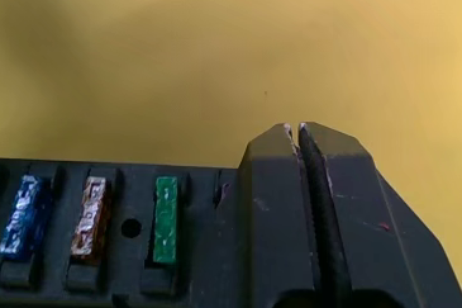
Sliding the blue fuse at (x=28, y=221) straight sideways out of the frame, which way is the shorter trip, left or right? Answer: Left
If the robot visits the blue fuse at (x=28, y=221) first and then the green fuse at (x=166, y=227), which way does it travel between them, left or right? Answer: Right
